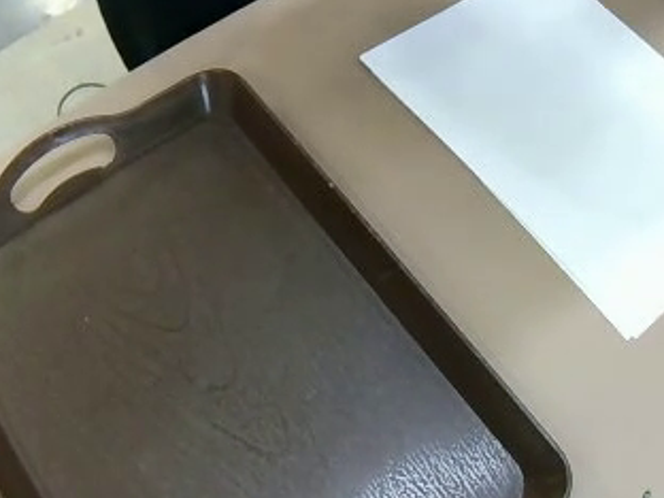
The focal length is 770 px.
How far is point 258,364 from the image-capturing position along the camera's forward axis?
47.6cm

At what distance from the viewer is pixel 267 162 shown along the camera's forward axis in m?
0.541

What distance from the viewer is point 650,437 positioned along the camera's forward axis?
0.456 m

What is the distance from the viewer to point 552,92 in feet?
1.891

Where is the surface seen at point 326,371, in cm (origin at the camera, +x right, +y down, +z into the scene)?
(-0.4, 7.6, 47.4)

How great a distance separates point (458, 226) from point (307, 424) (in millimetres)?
173

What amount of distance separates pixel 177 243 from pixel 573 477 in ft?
0.986

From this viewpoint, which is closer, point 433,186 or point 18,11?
point 433,186

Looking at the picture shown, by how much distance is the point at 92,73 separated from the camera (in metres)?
1.693

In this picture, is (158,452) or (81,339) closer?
(158,452)

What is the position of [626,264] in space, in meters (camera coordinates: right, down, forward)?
(0.205, 0.010, 0.511)

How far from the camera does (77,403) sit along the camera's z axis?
0.466m

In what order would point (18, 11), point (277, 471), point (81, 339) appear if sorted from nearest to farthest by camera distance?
point (277, 471)
point (81, 339)
point (18, 11)

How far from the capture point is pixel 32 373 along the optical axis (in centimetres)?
47.5

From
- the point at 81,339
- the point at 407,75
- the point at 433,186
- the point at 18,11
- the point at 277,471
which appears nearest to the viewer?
the point at 277,471

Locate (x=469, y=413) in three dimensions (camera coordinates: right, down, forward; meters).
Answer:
(0.084, 0.101, 0.461)

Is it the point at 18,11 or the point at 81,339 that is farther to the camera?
the point at 18,11

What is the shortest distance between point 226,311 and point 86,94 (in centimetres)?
133.4

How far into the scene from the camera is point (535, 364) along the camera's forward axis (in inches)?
18.90

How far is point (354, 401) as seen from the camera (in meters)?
0.465

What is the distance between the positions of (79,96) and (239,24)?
3.868 feet

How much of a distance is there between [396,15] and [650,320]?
0.314 metres

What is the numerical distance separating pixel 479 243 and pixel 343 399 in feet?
0.473
